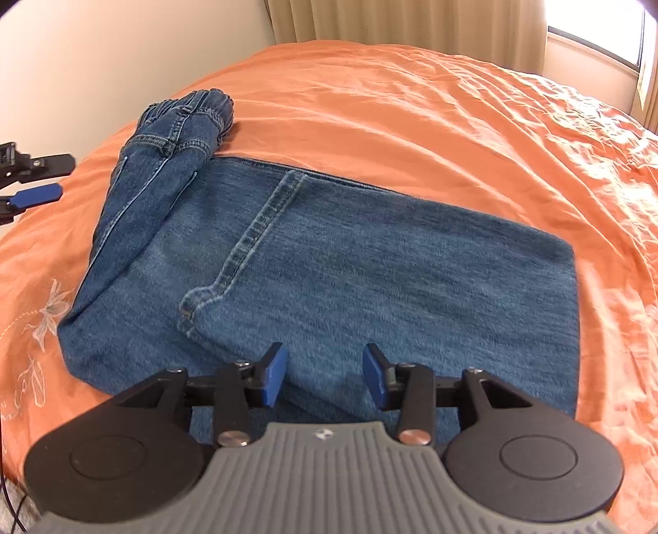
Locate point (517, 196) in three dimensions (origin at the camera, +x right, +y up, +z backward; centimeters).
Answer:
(19.0, 7.7, -25.3)

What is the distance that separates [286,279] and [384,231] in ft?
0.280

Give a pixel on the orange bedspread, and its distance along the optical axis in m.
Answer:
(432, 123), 0.333 m

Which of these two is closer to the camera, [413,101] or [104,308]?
[104,308]

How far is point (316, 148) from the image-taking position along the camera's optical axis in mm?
323

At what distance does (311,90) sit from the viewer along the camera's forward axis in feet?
1.473

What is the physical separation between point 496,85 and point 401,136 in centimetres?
36.8

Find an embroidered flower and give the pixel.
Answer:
(49, 311)

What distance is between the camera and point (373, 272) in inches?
8.53

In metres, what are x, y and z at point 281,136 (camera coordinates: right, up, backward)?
(-0.053, 0.169, -0.346)

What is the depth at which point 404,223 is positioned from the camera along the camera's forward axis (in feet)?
0.793

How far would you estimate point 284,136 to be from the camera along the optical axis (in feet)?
1.133

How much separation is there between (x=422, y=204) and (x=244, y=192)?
0.167m

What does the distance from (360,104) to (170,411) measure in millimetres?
434

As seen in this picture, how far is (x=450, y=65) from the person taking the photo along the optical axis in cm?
56.1

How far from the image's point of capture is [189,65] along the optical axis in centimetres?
100.1

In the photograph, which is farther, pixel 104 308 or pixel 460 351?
pixel 104 308

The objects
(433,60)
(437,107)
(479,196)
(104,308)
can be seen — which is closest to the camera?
(104,308)

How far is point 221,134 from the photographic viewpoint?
35.2cm
